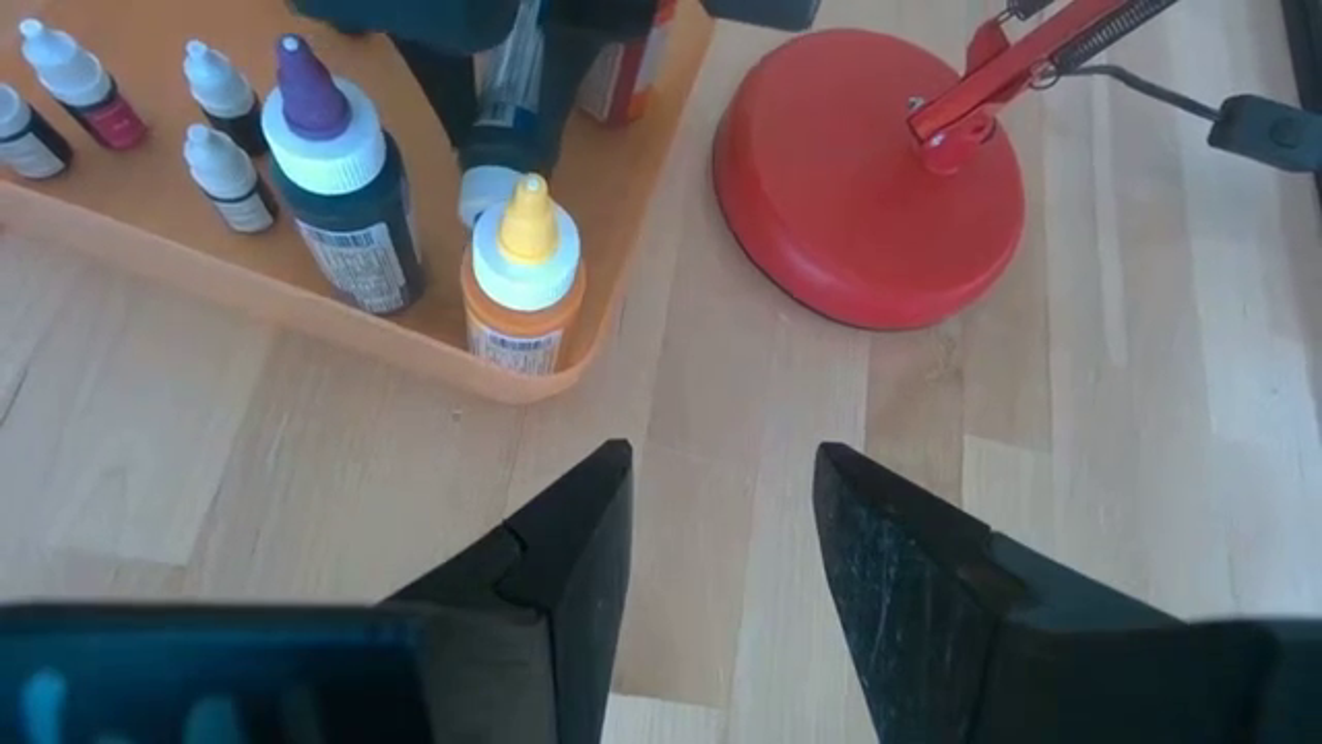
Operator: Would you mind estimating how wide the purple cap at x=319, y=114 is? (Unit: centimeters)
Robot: 1.3 cm
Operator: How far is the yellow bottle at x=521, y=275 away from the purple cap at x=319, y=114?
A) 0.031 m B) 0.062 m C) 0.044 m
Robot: B)
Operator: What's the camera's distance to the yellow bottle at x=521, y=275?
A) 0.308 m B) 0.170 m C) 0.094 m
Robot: B)
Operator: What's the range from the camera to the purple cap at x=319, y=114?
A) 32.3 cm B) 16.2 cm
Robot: B)
